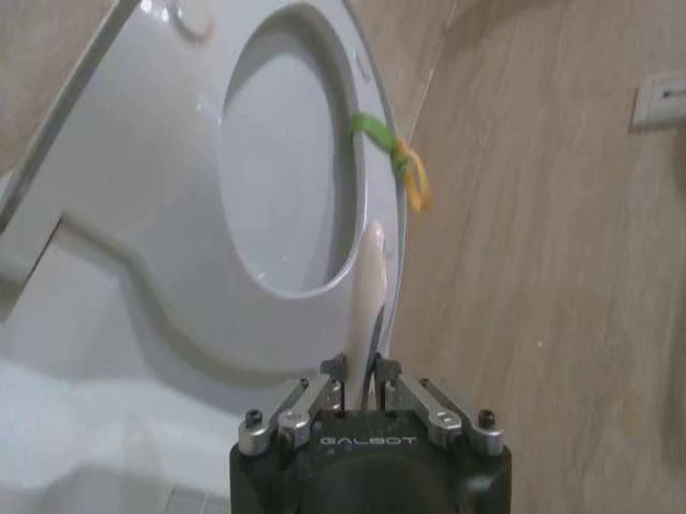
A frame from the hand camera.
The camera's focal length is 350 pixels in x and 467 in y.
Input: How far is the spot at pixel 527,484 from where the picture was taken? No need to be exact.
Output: 56 centimetres.
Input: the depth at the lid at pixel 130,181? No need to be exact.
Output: 28 centimetres.
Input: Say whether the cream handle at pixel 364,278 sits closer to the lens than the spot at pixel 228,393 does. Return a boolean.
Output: True
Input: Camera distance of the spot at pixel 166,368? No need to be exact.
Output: 34 centimetres.
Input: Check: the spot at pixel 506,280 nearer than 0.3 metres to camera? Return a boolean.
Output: False
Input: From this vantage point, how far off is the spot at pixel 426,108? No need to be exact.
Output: 111 centimetres.
